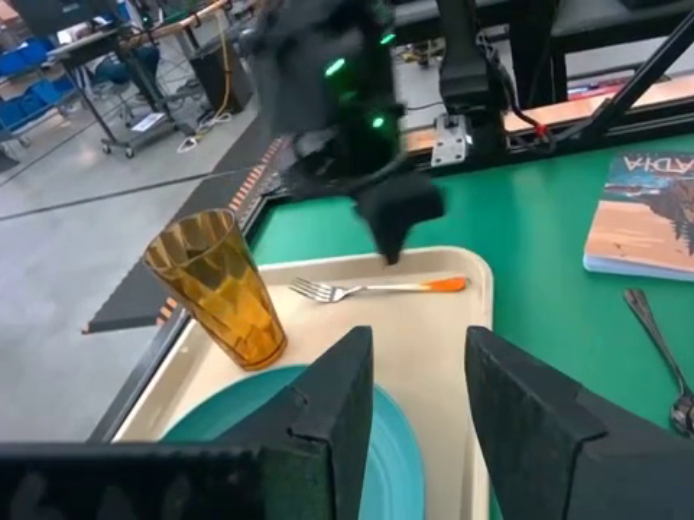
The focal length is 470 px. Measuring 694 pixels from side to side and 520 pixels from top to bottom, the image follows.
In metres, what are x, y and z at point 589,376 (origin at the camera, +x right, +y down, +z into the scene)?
(0.205, 0.098, 0.381)

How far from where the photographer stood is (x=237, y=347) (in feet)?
1.632

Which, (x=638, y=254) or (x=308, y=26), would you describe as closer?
(x=308, y=26)

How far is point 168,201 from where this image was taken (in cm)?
347.2

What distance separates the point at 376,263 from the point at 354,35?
29.8cm

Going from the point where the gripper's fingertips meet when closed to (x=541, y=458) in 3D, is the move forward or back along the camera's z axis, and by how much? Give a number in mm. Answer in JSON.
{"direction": "back", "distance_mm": 43}

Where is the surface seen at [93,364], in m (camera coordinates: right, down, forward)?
(-1.172, 0.487, 2.227)

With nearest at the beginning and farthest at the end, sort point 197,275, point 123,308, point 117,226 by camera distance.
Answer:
point 197,275, point 123,308, point 117,226

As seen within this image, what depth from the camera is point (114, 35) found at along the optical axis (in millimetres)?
4479

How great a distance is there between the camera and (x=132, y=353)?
219.7cm

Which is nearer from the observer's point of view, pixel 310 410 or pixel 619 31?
pixel 310 410

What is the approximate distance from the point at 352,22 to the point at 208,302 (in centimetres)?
28.1

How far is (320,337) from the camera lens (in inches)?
20.47

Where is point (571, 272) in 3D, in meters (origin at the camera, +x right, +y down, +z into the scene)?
(0.236, 0.013, 0.476)

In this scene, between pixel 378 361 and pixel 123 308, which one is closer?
pixel 378 361

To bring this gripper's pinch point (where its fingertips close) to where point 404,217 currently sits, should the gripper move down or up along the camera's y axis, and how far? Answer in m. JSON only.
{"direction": "up", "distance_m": 0.052}

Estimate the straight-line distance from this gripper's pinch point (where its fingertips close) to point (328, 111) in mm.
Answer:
232

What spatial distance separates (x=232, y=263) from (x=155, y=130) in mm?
4874

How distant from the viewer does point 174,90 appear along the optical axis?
196.04 inches

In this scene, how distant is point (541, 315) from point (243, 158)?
3.490 m

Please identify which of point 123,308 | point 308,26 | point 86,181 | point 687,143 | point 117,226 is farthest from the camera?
point 86,181

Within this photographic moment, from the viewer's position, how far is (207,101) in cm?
489.2

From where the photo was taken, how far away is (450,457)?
0.366 metres

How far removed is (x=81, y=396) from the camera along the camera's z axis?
2.075m

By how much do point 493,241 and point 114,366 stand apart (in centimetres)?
207.7

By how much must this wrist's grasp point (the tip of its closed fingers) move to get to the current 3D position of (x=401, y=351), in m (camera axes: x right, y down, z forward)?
(0.037, 0.071, 0.357)

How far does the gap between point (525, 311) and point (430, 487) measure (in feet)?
0.648
